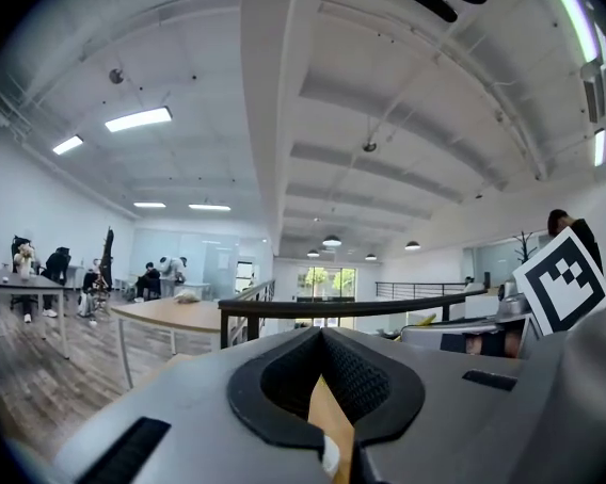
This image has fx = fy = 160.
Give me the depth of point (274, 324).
3.37 m
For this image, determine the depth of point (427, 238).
5.12 m
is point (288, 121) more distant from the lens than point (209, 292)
no
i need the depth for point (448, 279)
4.35 m
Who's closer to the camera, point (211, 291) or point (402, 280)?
point (211, 291)
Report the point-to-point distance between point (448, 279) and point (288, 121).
6.71 m
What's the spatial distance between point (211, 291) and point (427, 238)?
7.83 m
